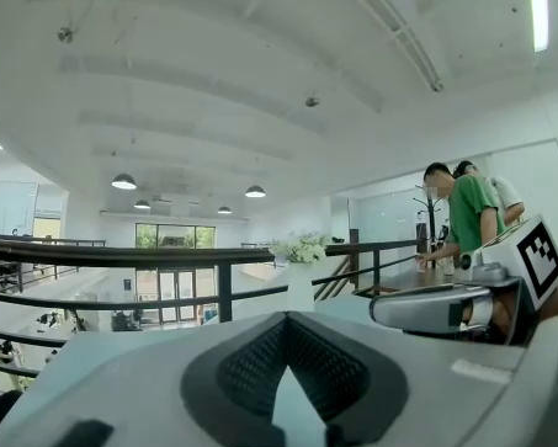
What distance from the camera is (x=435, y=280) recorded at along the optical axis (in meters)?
1.122

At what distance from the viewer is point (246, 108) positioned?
3.354 m

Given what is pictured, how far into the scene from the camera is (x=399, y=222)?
4.298 metres

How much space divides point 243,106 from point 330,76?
5.767ft

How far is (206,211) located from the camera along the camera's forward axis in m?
5.984

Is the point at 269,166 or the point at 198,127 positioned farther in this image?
the point at 269,166

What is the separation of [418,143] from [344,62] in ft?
5.810

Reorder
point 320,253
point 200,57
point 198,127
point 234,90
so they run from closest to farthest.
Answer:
1. point 320,253
2. point 200,57
3. point 234,90
4. point 198,127

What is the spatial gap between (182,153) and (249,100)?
8.288ft

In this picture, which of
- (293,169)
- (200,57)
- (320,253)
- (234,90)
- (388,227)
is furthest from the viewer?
(293,169)

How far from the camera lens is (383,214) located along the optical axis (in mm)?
4698

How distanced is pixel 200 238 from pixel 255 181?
2.684 meters

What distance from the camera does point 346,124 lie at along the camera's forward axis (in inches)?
148.35

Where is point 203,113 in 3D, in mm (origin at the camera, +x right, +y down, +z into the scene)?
(-1557, -2266, 3384)

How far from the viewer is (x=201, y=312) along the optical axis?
657.3 cm

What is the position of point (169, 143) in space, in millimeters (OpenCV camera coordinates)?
(-2724, -1987, 4050)

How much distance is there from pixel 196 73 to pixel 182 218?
446.2 cm

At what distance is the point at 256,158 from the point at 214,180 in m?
1.756

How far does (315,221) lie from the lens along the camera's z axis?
4.689 meters

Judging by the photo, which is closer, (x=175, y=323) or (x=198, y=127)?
(x=198, y=127)

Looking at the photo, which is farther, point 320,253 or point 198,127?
point 198,127

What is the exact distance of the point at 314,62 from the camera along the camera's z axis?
2.154 metres

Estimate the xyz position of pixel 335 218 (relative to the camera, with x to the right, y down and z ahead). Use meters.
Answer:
(1.751, -0.153, 5.604)
